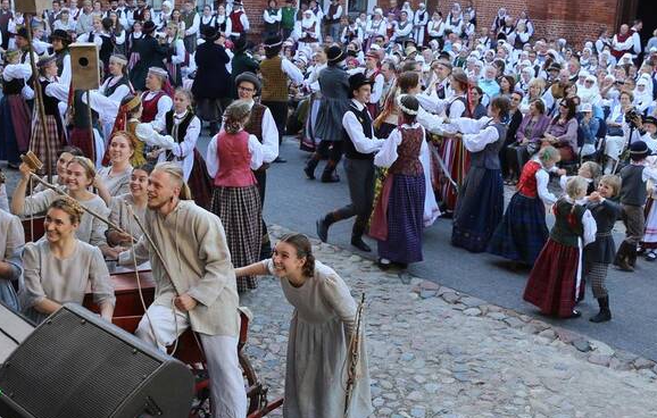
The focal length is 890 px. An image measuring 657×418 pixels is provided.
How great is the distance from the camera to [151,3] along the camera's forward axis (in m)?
20.8

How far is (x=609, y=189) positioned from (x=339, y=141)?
13.9 ft

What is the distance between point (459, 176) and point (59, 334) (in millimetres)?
7164

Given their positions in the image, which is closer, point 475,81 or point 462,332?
point 462,332

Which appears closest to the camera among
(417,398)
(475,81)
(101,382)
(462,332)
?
(101,382)

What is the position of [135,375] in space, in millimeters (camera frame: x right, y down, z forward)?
(-734, 633, 3381)

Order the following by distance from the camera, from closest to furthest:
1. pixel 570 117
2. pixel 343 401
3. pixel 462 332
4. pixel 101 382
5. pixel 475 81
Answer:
1. pixel 101 382
2. pixel 343 401
3. pixel 462 332
4. pixel 570 117
5. pixel 475 81

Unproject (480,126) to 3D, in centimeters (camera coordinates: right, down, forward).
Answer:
(157, -86, 924)

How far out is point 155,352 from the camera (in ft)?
11.3

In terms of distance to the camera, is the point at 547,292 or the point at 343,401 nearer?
the point at 343,401

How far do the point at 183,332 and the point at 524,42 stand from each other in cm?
1827

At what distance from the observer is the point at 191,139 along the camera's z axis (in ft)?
26.0

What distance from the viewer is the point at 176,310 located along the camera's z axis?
4.72 m

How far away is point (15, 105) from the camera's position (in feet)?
35.4

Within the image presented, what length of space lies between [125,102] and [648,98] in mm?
8741

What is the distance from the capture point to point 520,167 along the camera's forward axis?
37.1ft

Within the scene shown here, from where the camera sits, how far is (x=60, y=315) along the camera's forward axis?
3.81 meters

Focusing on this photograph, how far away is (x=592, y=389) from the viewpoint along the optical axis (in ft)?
20.2

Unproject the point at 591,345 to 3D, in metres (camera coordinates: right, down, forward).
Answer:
(2.02, 1.05, 6.90)

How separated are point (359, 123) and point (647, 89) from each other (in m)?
7.64

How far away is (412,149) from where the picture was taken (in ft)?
26.4

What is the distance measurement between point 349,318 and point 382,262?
375 cm

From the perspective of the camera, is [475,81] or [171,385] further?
[475,81]
